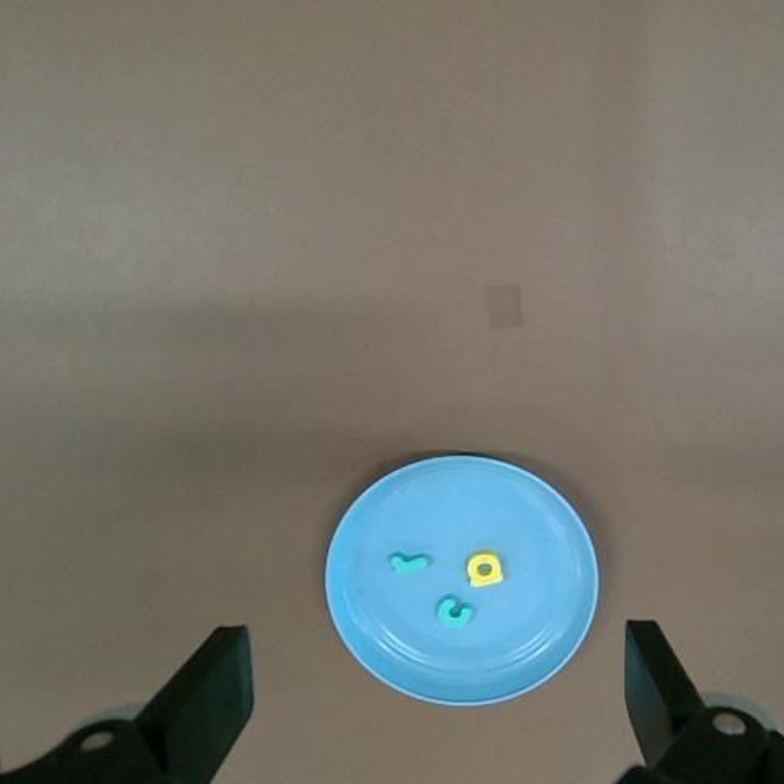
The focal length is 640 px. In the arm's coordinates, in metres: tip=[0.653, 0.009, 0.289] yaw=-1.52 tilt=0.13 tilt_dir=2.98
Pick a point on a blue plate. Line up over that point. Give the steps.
Blue plate: pixel (534, 628)
Spot straight below the gripper: (478, 399)
Error right in the picture ≈ 0.039 m
Error up in the picture ≈ -0.177 m
Picture right, in the arm's axes = (cos(yaw), sin(yaw)) = (cos(-1.52), sin(-1.52)) = (0.051, -0.999)
Picture up, in the arm's axes = (-sin(yaw), cos(yaw)) = (0.999, 0.051)
Move = error right * picture right + error up * picture up = 0.039 * (0.051, -0.999) + (-0.177) * (0.999, 0.051) = (-0.175, -0.048) m
New position = tip + move = (0.653, 0.009) + (-0.175, -0.048) = (0.478, -0.039) m
Distance to move = sqrt((-0.175)^2 + (-0.048)^2) = 0.181 m
Already lined up (within 0.02 m)? 0.181 >= 0.02, so no
